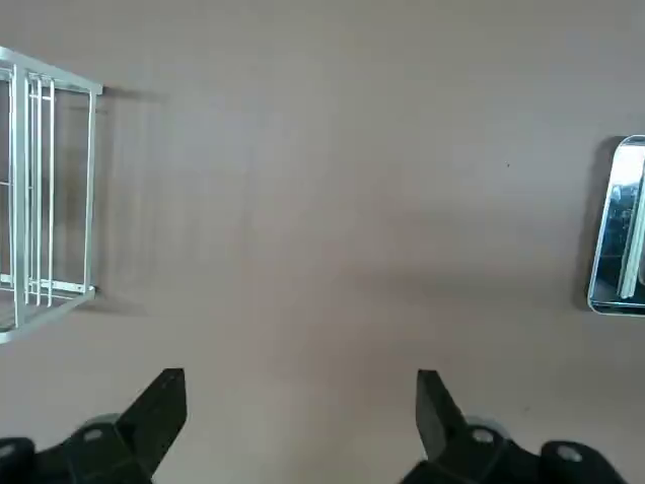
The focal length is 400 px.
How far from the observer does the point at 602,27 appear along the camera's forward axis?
0.542m

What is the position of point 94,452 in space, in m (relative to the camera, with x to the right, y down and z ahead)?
(-0.052, 0.048, 0.089)

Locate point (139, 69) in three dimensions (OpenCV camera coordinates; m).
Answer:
(-0.260, -0.245, 0.560)

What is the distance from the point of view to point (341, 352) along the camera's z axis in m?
0.620

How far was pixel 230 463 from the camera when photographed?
0.655m

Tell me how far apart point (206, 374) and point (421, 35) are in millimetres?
604

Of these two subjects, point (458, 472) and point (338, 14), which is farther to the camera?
point (338, 14)

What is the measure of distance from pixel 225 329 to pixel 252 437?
0.194 m

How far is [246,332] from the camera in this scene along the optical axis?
24.33 inches

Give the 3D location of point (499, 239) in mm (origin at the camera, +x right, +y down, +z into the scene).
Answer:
(266, -3, 589)

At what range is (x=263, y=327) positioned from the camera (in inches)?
24.26

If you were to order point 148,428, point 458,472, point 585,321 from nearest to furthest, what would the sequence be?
point 458,472, point 148,428, point 585,321

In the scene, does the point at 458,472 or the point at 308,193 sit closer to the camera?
the point at 458,472

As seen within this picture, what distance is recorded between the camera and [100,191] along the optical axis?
0.587 meters

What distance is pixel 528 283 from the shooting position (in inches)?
23.57

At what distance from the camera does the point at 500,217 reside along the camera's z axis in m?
0.584

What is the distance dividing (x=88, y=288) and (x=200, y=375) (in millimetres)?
220

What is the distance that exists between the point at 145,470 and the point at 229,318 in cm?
51.7

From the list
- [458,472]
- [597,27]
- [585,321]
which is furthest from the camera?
[585,321]

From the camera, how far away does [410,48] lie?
0.550 metres

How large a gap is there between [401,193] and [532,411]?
41.9cm

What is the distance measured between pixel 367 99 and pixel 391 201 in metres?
0.149

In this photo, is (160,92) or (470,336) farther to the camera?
(470,336)
